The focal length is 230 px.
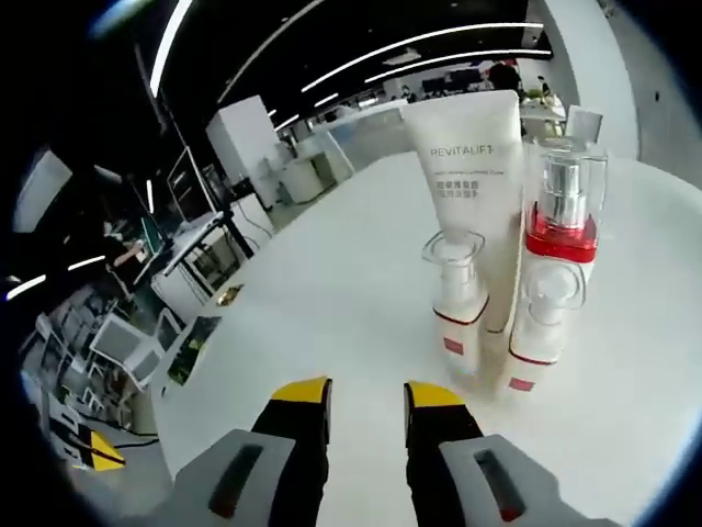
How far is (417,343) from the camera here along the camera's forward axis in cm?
20.6

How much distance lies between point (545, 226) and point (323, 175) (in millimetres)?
3869

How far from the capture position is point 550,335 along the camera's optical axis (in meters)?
0.073

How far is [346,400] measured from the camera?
0.184 metres

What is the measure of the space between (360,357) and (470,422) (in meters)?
0.153

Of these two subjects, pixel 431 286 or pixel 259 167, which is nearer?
pixel 431 286

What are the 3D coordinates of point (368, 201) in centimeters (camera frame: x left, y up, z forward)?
(-0.4, 17.7, 53.5)

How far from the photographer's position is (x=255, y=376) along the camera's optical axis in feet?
0.785

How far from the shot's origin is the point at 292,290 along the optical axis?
0.352 metres

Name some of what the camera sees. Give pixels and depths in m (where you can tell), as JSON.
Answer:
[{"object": "red band", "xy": [561, 225]}, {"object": "white table", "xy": [329, 296], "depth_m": 0.306}, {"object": "white REVITALIFT tube", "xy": [466, 203], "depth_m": 0.103}]

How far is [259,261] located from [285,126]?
5255 mm

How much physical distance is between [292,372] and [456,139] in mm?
250

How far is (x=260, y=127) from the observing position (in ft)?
11.316

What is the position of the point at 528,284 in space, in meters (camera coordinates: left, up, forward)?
(-0.071, -0.004, 0.085)

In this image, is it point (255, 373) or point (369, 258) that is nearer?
point (255, 373)

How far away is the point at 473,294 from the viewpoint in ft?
0.349

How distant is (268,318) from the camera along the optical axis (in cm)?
31.8

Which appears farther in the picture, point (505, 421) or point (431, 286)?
point (431, 286)
